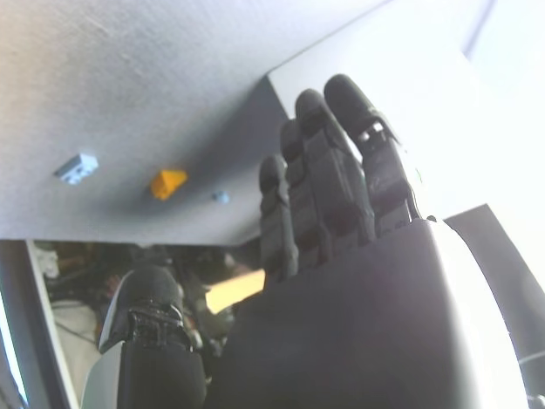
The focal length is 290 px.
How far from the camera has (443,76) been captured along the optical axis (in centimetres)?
21.6

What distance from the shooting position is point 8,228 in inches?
12.78

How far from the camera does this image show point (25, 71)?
0.602 ft

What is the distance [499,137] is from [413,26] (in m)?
0.113

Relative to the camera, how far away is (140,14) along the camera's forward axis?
0.180 meters

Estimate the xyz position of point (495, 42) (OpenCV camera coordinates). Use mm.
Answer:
(270, -197, 332)

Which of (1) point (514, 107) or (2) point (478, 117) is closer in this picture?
(2) point (478, 117)

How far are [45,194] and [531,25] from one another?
526 mm

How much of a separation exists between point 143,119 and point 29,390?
0.509m

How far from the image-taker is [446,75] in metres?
0.216

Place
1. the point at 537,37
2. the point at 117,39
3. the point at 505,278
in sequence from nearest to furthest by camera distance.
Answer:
the point at 117,39 < the point at 537,37 < the point at 505,278

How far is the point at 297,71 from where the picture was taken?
256 mm

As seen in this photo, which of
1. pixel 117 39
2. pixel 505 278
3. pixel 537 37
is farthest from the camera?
pixel 505 278

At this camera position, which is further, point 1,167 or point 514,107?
point 514,107

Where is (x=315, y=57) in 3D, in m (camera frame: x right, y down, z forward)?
(0.037, -0.127, 0.253)

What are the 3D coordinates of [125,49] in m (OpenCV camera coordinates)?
(-0.095, -0.100, 0.196)

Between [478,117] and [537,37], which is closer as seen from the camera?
[478,117]

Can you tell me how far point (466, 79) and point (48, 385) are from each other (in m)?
0.719

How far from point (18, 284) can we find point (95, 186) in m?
0.391

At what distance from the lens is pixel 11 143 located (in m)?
0.228

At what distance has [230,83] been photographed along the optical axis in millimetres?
261

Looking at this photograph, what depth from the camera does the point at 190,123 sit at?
0.290 meters

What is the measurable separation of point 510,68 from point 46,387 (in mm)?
839
